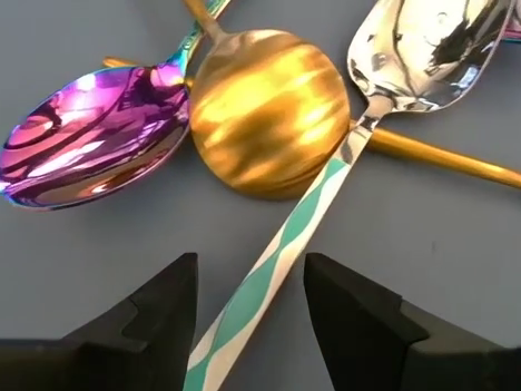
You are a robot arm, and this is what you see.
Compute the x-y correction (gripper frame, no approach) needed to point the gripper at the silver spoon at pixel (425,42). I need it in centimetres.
Right: 5.6 centimetres / up: 6.5 centimetres
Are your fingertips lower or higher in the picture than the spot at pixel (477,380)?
Higher
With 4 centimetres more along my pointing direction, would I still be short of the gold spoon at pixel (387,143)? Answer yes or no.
No
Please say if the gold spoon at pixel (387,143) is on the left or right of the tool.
Right
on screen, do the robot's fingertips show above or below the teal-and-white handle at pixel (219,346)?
Above
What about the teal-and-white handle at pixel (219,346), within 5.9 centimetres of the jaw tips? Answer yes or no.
Yes
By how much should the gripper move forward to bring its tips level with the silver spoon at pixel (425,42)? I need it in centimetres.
About 2.7 centimetres
